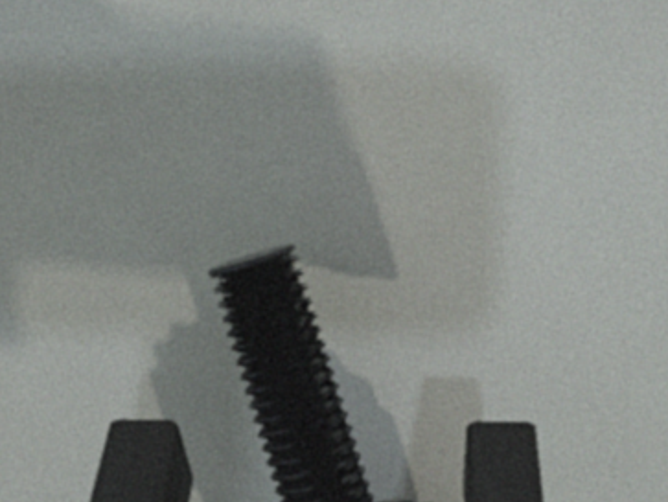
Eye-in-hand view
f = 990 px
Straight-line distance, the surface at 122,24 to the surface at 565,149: 64 millimetres.
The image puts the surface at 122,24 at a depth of 139 millimetres.
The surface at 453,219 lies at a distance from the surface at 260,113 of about 31 millimetres.
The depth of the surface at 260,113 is 138 millimetres.
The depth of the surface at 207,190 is 141 millimetres.
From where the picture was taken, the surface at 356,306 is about 139 millimetres away.
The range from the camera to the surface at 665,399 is 134 millimetres.
